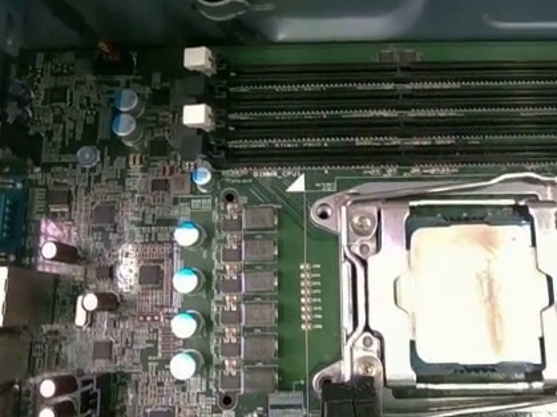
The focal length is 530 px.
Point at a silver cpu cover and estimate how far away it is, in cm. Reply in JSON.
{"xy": [472, 303], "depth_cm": 16.5}
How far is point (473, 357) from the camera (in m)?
0.162
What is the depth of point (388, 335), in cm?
16.5
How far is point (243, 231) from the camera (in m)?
0.174
